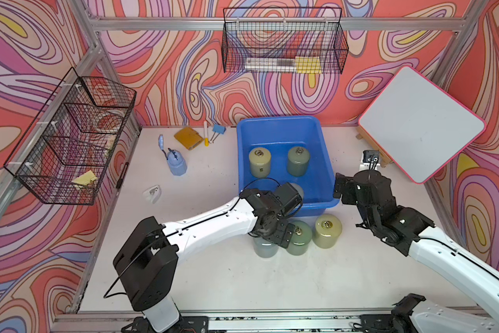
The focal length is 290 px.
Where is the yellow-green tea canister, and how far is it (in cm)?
(328, 227), 83.6 cm
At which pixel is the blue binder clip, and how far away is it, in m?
(218, 129), 1.207 m
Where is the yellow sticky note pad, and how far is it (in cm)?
(189, 138), 117.3 cm
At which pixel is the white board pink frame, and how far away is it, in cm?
(420, 127), 114.3 cm
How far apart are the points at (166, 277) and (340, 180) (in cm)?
46.2
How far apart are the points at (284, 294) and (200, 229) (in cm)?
45.2
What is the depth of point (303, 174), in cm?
105.9
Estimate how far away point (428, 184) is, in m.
1.065
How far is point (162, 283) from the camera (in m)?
0.438
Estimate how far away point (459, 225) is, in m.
0.974
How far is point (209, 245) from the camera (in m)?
0.507
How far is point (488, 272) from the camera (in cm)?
45.4
